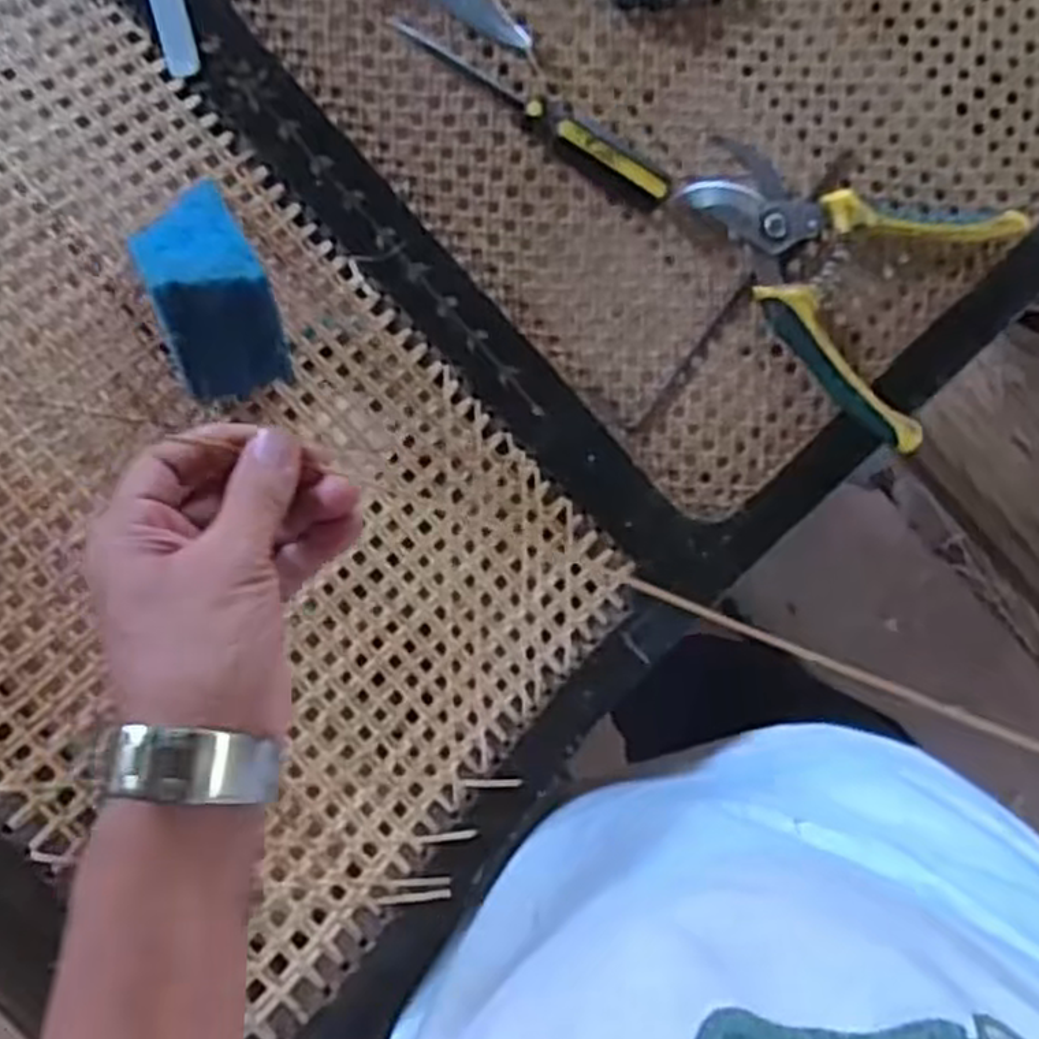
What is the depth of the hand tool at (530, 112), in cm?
51.4
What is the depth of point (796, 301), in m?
0.52
